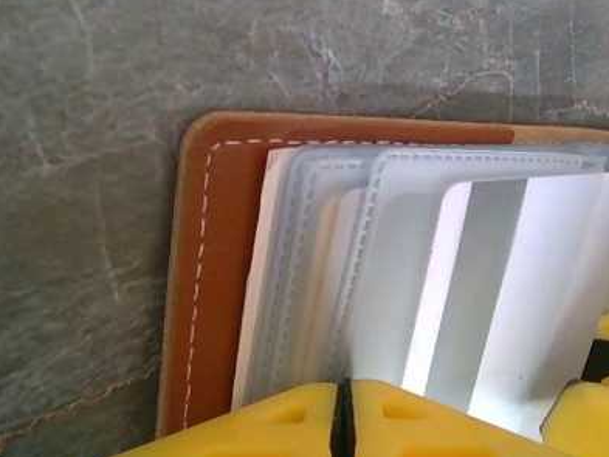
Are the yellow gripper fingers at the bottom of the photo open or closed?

Closed, or nearly so

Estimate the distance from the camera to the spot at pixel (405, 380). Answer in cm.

10.2 cm

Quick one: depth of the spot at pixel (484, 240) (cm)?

10.0 cm

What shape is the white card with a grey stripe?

Rectangular

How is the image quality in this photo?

Slightly blurry and grainy

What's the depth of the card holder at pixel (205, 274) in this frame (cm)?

8.1 cm

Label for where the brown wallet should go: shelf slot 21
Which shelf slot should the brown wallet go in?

The brown wallet should go in shelf slot 21.

